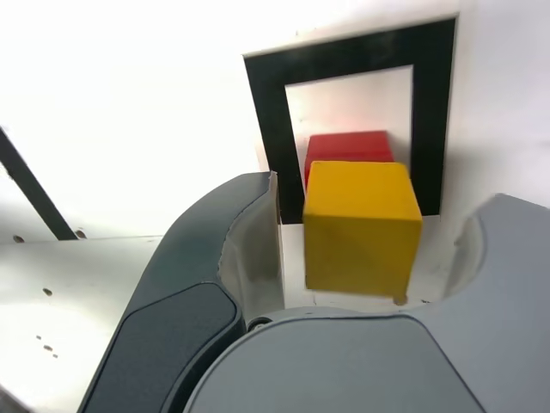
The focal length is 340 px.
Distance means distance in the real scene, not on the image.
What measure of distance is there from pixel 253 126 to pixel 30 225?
0.688ft

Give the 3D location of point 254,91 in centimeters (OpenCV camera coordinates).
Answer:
(-0.9, -6.1, 17.6)

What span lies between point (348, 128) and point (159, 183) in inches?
4.95

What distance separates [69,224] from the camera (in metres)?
0.260

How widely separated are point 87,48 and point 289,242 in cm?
16.5

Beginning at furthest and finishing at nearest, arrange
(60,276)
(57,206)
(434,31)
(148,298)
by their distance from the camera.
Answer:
(60,276), (57,206), (434,31), (148,298)

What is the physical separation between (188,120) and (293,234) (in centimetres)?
9.9

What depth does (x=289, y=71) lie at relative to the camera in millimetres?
168

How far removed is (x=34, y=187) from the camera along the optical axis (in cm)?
24.2

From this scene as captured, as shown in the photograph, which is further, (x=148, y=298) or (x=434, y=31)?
(x=434, y=31)

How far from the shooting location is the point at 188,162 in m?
0.208

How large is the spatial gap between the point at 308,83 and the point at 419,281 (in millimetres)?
156

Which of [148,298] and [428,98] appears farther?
[428,98]

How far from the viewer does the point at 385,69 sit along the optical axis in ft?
0.525

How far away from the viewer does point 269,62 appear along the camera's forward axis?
16.7 centimetres

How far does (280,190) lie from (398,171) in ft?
0.285

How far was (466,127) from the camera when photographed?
6.67 inches

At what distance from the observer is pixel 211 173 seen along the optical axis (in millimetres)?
210

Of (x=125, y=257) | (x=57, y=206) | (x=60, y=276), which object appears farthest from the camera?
(x=60, y=276)

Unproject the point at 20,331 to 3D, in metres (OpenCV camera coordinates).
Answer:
(-0.285, 0.141, 0.376)

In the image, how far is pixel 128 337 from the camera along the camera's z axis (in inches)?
2.59

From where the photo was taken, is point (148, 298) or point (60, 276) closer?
point (148, 298)

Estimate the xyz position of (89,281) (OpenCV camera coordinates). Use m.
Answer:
(-0.164, 0.067, 0.299)
